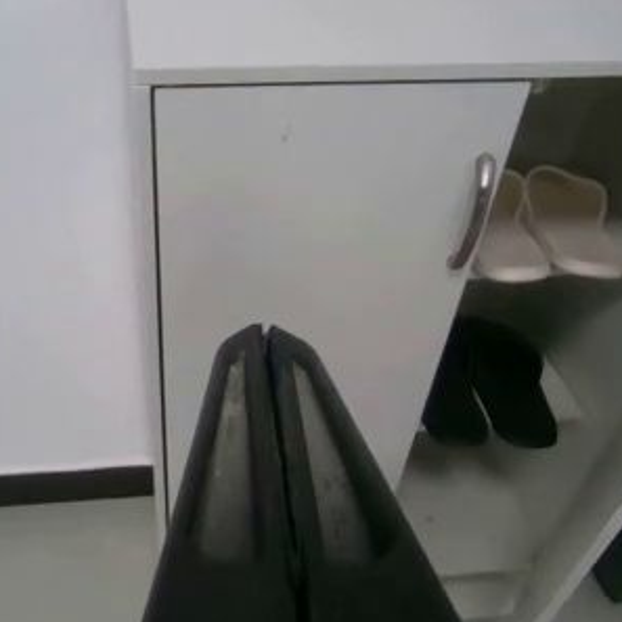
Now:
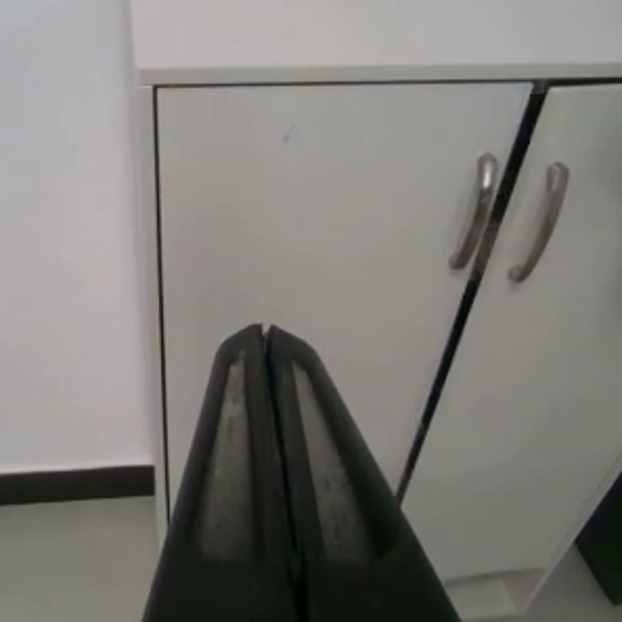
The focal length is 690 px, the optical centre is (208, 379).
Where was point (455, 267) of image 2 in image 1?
[453, 266]
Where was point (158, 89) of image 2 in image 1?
[155, 89]
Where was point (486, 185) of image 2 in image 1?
[485, 184]
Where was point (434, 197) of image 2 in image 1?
[433, 197]
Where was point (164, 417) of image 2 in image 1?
[163, 418]
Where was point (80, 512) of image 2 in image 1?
[79, 512]
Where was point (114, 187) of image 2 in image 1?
[112, 187]
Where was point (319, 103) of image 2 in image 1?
[317, 103]
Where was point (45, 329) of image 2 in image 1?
[43, 330]
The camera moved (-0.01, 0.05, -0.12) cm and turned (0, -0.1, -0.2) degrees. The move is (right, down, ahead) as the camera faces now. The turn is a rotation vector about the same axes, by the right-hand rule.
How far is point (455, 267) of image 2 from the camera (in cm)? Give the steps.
In image 1: (453, 266)
Lens distortion: small
Corrected for the turn = (453, 266) rotated by (0, 0.1, 0.2) degrees = (455, 267)
Shift in x = 455 − 455 = 0 px, too small to triangulate
Depth by eye ≈ 48.7 cm
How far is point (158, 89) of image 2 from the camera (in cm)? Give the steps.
In image 1: (155, 89)
Lens distortion: small
Corrected for the turn = (155, 89) rotated by (0, 0.1, 0.2) degrees = (157, 89)
Shift in x = 157 − 158 = -1 px, too small to triangulate
Depth by eye ≈ 36.2 cm
